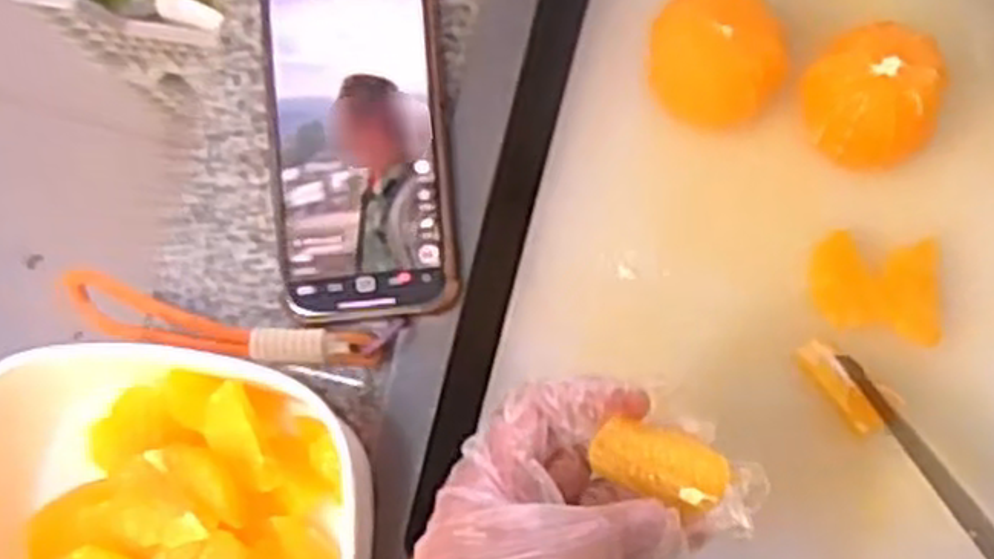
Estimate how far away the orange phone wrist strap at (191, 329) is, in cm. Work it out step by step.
Edge pixels: (66, 295), (383, 360)
True size ≈ 14.2 cm
Size in the image = √((383 − 66)² + (360 − 295)²) = 324 px
Focal length ≈ 1070 px
Depth = focal length × true size ÷ size in the image = 1070 × 14.2 ÷ 324 = 46.9 cm
